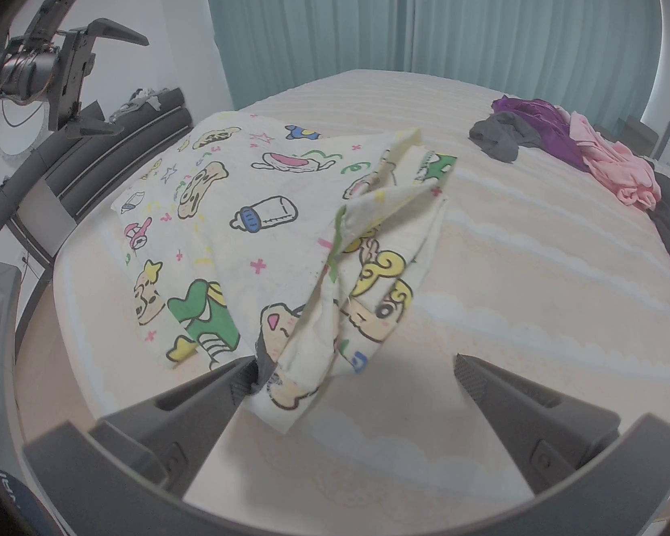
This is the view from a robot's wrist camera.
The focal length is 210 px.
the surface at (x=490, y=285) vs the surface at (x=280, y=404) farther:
The surface at (x=490, y=285).
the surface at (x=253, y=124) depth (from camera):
18 centimetres.
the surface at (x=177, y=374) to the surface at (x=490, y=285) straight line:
18 centimetres.
